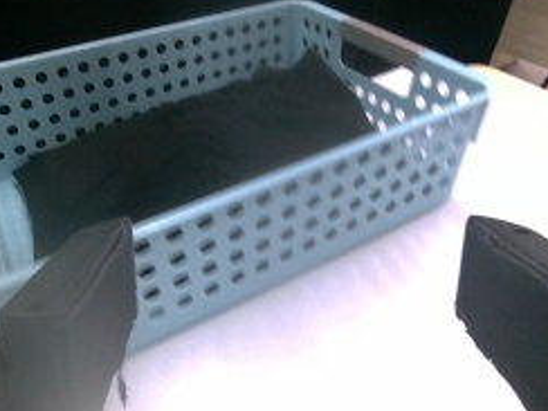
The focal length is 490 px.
Estimate the distance between the camera and the point at (218, 55). No need to be exact. Say it as you would aloud.
thirty-nine centimetres
depth check: the point at (156, 124) beyond the point at (378, 252)? Answer yes or no.
yes
distance from the point at (358, 288) to the point at (290, 140)? No need to be exact. Say it as you would aloud.
thirteen centimetres
Quick one: depth of the point at (290, 140)? No need to be exact. Say it as you would aloud.
thirty-five centimetres
